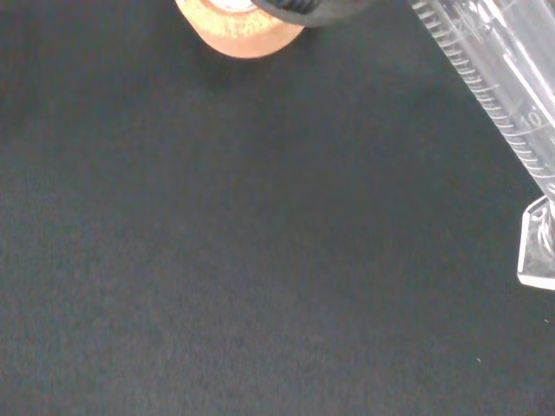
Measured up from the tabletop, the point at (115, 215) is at 0.0 cm.
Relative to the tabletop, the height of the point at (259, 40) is 1.5 cm.
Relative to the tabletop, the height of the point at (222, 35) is 2.0 cm.
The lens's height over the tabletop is 29.9 cm.
